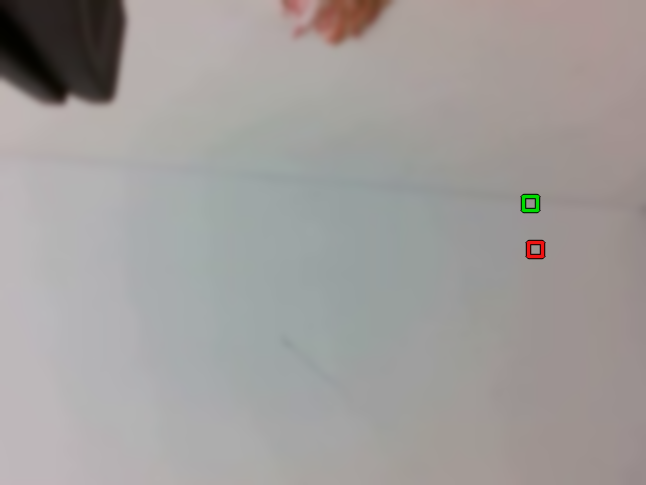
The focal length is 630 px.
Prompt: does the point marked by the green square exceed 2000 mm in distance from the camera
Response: no

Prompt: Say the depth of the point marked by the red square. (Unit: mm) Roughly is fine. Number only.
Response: 741

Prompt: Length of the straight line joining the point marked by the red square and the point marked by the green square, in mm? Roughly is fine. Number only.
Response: 61

